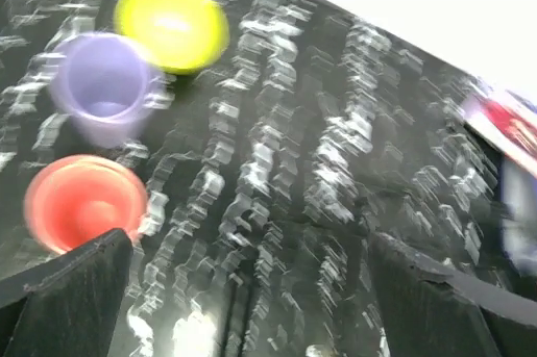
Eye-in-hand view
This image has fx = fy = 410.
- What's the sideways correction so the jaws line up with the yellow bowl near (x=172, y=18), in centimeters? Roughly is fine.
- From here, 11 cm left.
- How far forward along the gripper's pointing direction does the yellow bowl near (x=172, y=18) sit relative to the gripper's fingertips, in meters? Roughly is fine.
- Something like 0.41 m.
